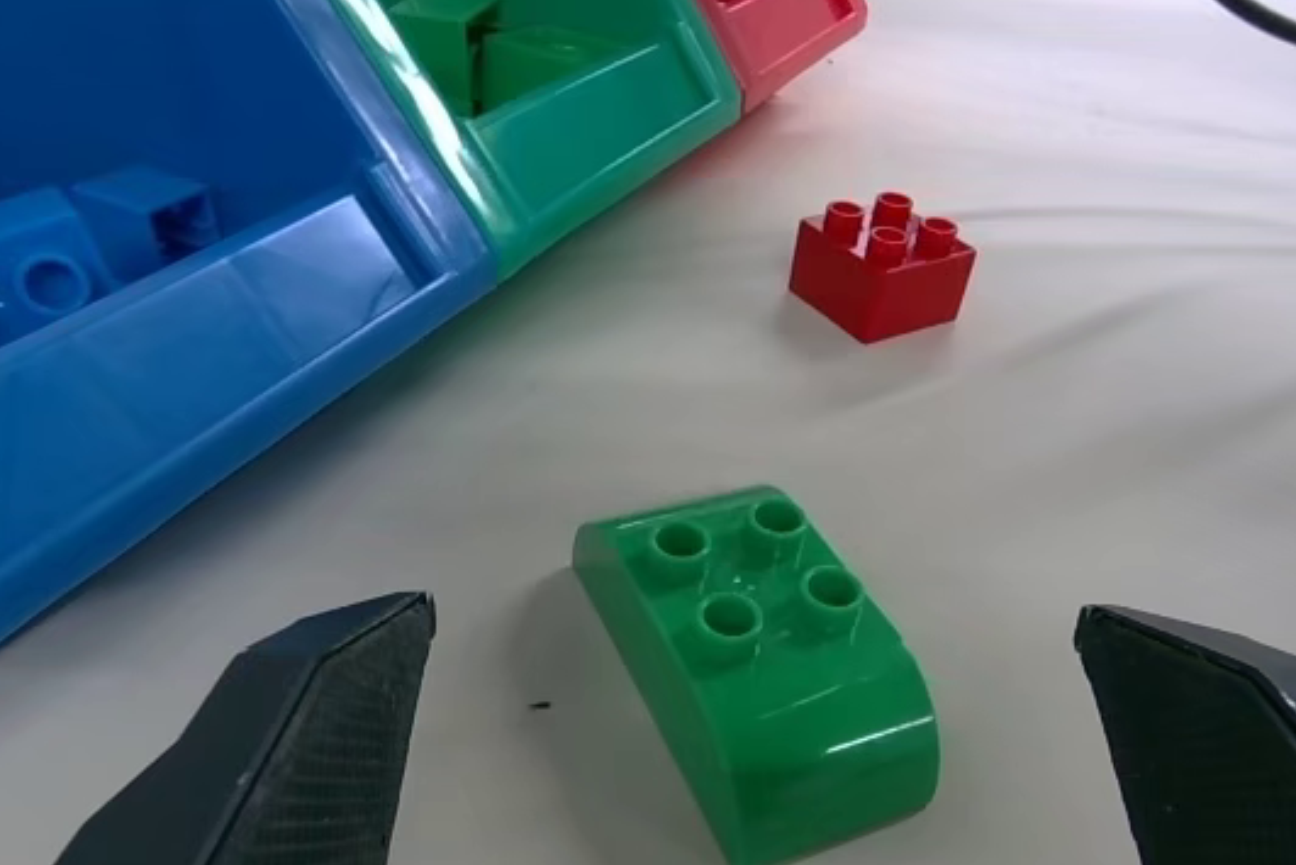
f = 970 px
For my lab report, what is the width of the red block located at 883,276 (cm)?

Edge to edge, the red block located at 883,276 spans 4.2 centimetres.

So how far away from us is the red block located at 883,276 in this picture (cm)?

The distance between the lens and the red block located at 883,276 is 21.1 centimetres.

